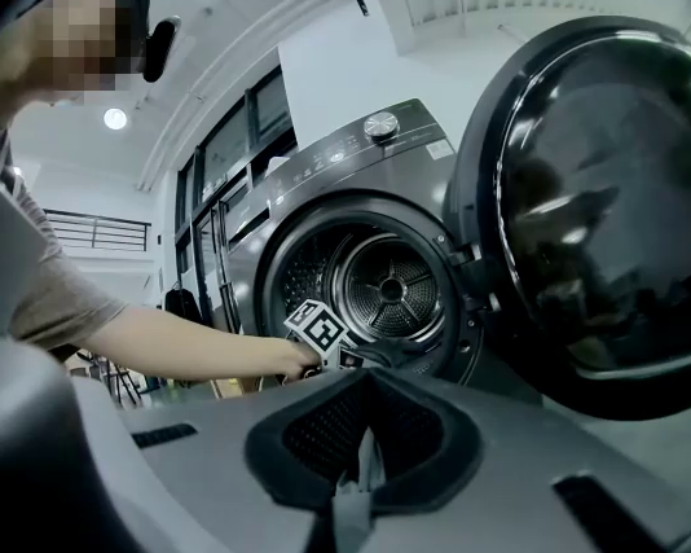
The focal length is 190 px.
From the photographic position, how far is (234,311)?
2.377 metres

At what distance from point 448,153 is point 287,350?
1.396ft

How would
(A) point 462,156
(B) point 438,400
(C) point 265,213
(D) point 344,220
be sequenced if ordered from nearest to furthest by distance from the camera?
(B) point 438,400
(A) point 462,156
(D) point 344,220
(C) point 265,213

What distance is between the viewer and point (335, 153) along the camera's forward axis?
1.115 ft

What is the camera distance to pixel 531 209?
126 mm

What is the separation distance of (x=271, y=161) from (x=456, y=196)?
1.608 ft

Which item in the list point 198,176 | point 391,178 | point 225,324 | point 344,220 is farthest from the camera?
point 198,176

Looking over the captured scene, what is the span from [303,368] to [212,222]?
3.062m

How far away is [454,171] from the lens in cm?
21.2

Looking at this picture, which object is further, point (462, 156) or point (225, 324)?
point (225, 324)

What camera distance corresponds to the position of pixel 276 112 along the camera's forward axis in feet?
7.280

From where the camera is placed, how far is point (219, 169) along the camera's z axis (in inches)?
107.34

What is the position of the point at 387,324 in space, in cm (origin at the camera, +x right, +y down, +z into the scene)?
(17.4, 20.2, 78.7)

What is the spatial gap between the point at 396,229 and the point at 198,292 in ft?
11.097

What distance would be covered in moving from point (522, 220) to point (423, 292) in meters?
0.615

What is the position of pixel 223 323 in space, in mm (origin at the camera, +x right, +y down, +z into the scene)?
(-1729, 649, 2521)

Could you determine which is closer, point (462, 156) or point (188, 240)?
point (462, 156)

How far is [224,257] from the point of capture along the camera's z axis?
239.3 cm

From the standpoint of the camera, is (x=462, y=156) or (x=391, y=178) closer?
(x=462, y=156)

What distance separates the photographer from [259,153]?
2.056 m

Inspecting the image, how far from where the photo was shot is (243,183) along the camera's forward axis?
89.87 inches

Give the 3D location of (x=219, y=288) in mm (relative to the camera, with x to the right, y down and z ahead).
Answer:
(-1700, 156, 2426)

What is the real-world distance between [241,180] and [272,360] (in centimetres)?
274.2
